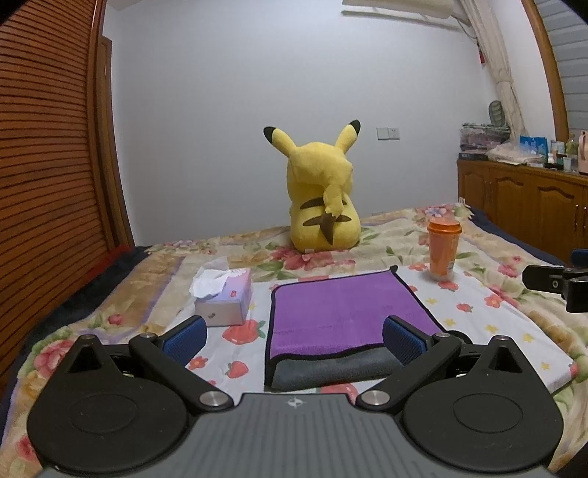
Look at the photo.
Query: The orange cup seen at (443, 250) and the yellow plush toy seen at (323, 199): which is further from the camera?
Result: the yellow plush toy
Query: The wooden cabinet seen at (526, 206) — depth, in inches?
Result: around 45.2 in
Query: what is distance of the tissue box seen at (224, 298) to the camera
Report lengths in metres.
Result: around 0.486 m
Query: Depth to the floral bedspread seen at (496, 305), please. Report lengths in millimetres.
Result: around 433 mm
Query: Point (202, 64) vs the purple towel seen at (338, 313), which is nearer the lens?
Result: the purple towel seen at (338, 313)
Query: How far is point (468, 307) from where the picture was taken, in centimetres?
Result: around 45.0 cm
